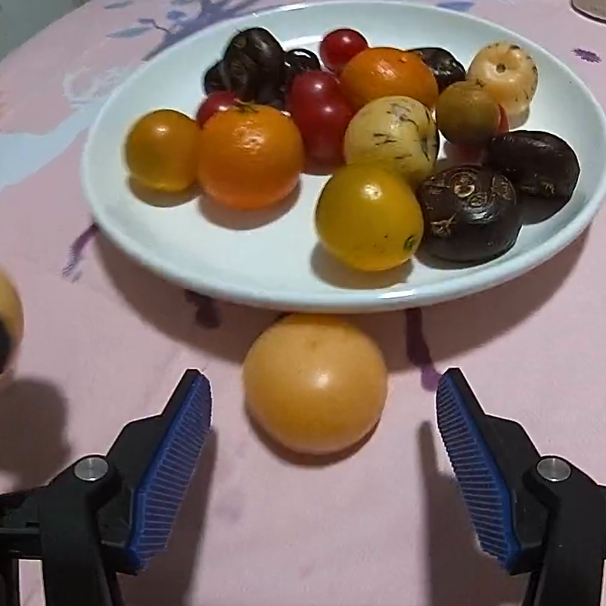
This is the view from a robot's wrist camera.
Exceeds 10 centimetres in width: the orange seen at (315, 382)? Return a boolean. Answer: false
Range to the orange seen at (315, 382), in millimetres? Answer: 123
